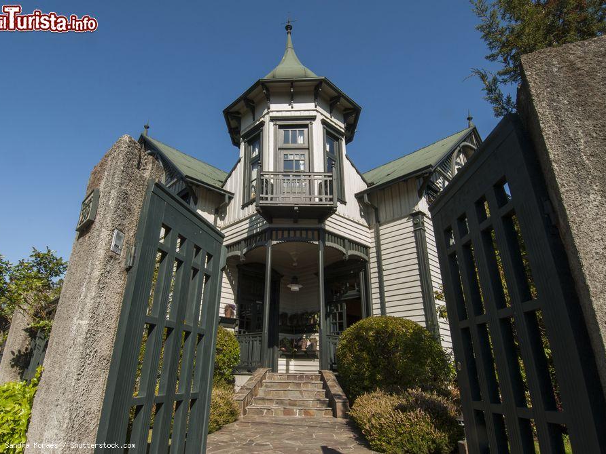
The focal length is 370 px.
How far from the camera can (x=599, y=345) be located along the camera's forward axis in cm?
152

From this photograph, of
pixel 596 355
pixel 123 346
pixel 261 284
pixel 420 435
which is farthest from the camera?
pixel 261 284

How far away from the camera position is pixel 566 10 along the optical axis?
503 centimetres

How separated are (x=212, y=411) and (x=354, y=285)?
6919mm

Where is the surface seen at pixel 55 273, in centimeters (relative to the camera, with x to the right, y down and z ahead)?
(-470, 89, 686)

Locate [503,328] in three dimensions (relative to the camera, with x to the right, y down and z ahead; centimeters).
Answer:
(129, 66, 238)

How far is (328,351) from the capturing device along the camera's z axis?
10522mm

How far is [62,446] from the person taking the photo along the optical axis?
202 cm

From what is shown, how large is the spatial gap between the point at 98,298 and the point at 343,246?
981 centimetres

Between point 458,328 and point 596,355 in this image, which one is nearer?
point 596,355

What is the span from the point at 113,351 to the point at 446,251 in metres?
2.67

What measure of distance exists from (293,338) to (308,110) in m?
8.10

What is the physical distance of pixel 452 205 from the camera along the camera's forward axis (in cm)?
309

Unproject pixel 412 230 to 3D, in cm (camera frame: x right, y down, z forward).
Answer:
(344, 10, 1160)

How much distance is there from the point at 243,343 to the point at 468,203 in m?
9.51

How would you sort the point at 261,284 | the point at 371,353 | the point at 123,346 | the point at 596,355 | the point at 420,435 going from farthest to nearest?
the point at 261,284, the point at 371,353, the point at 420,435, the point at 123,346, the point at 596,355

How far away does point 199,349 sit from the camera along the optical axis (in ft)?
11.3

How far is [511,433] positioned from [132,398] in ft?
8.13

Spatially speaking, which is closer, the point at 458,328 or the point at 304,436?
the point at 458,328

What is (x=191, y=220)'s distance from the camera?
3.34 metres

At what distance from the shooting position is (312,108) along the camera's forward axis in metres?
13.0

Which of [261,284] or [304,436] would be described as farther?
[261,284]

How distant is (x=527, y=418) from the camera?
86.1 inches
